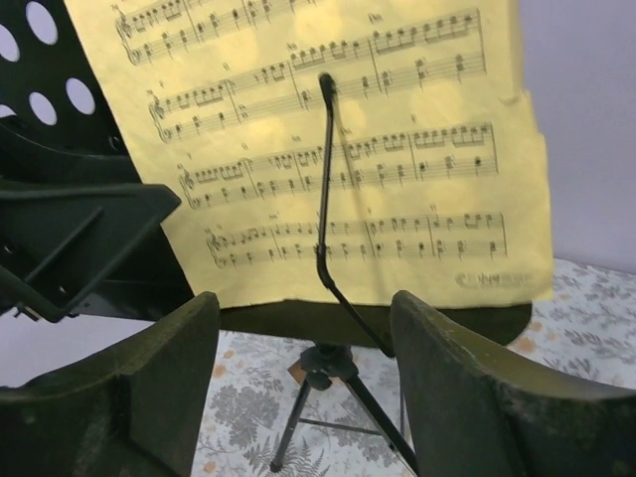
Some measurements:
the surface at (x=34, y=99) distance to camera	28.5 centimetres
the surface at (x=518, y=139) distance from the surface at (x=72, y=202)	19.4 centimetres
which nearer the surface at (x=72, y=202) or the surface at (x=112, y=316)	the surface at (x=72, y=202)
